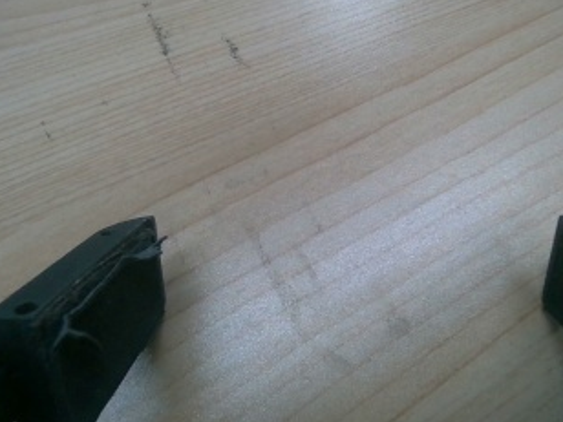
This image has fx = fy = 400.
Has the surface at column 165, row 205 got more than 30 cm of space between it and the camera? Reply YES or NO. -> NO
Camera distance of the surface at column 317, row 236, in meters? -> Roughly 0.104 m from the viewpoint.
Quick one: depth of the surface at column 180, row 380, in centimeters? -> 9.2 cm or so.
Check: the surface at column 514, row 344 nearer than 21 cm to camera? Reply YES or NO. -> YES
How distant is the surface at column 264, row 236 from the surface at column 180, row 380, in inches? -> I get 1.5 in.
